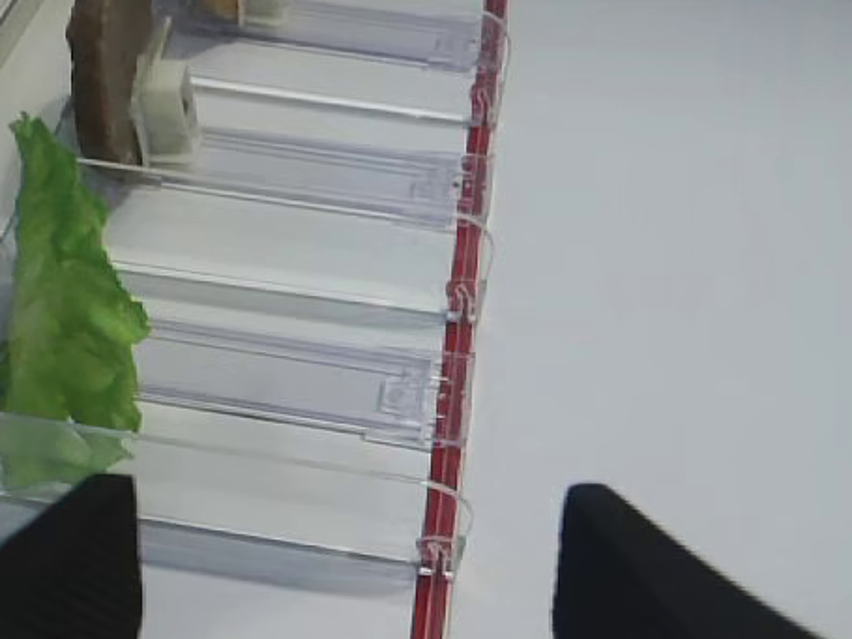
Prompt: Which way is the lettuce at pixel <66, 317> from the gripper, left or right?
Response: Left.

Prompt: How far is the meat patty at pixel <109, 49> from me, looking through this camera?
Response: ~32.7 cm.

Prompt: Does the TCP fall short of the lettuce at pixel <66, 317> after 30 cm along its heading? True or false?
Response: False.

